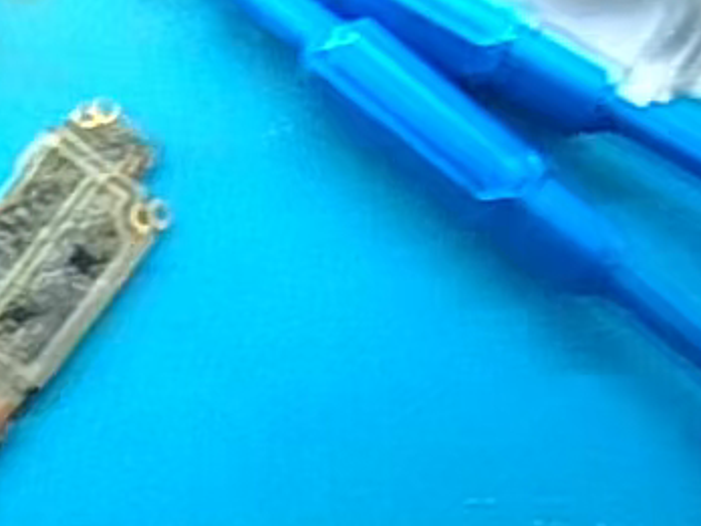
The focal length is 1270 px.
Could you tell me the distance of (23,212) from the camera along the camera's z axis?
15.1cm

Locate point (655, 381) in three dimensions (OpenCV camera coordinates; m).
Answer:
(0.040, 0.015, 0.170)

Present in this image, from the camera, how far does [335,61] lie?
0.156 m

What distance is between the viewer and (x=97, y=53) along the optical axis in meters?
0.158

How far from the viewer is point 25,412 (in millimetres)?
149

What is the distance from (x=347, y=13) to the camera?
6.14 inches

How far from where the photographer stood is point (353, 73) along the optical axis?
156mm

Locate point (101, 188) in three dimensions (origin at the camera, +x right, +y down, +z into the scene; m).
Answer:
(-0.031, -0.009, 0.154)

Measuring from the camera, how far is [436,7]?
15.8 cm

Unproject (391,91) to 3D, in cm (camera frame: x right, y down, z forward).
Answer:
(0.5, -2.1, 15.6)

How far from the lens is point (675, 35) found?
173 mm

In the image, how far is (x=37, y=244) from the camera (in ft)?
0.497
